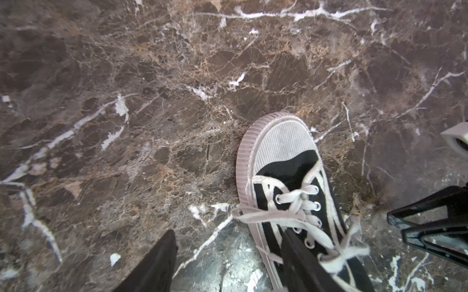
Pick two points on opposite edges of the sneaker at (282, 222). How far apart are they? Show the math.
Physical size ≈ 9.0 cm
Edge pixels: (254, 238), (333, 195)
Size in the image = √((333 − 254)² + (238 − 195)²) = 90 px
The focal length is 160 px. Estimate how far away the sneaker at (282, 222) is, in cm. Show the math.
Depth = focal length × physical size / size in the image = 160 × 9.0 / 90 = 16.0 cm
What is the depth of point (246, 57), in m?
0.210
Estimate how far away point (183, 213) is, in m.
0.177
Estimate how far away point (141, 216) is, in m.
0.168
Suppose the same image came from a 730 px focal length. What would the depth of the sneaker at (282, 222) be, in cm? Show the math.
Depth = focal length × physical size / size in the image = 730 × 9.0 / 90 = 73.0 cm
